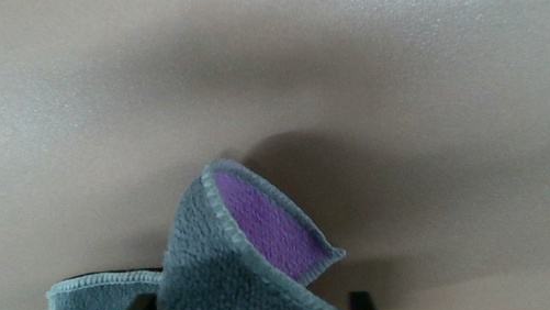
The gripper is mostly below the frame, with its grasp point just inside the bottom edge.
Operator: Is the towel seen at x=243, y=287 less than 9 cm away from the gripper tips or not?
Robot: Yep
